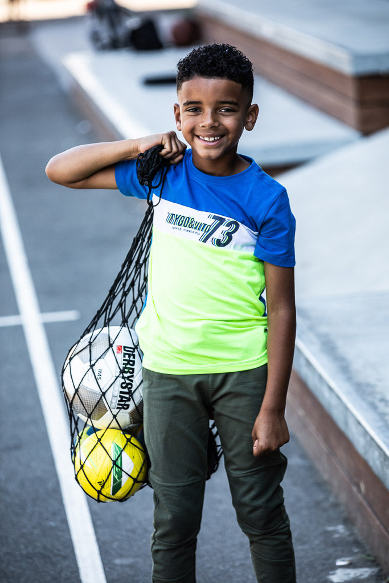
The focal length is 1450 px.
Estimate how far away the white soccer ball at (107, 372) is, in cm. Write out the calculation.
Endpoints: (101, 328), (101, 429)
Real size ≈ 35.6 cm
Size in the image = 429 - 328 = 101 px
Distance = focal length * real size / size in the image = 1450 * 35.6 / 101 = 511.1 cm
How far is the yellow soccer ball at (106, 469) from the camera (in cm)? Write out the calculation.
Endpoints: (111, 428), (111, 502)
Real size ≈ 25.5 cm
Size in the image = 502 - 428 = 74 px
Distance = focal length * real size / size in the image = 1450 * 25.5 / 74 = 499.7 cm
